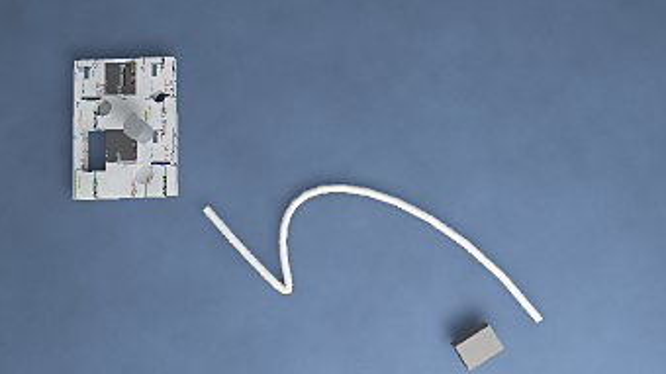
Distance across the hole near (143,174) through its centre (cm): 1.7 cm
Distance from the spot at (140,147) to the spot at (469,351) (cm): 32.8 cm
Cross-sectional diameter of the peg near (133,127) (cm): 1.7 cm
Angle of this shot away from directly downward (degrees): 5°
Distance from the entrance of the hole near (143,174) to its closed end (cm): 0.5 cm
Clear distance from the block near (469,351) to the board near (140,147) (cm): 26.9 cm
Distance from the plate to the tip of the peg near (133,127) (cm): 3.2 cm
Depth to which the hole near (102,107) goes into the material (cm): 0.9 cm
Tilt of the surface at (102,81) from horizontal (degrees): 0°
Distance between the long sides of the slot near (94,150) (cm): 2.0 cm
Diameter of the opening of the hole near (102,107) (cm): 1.5 cm
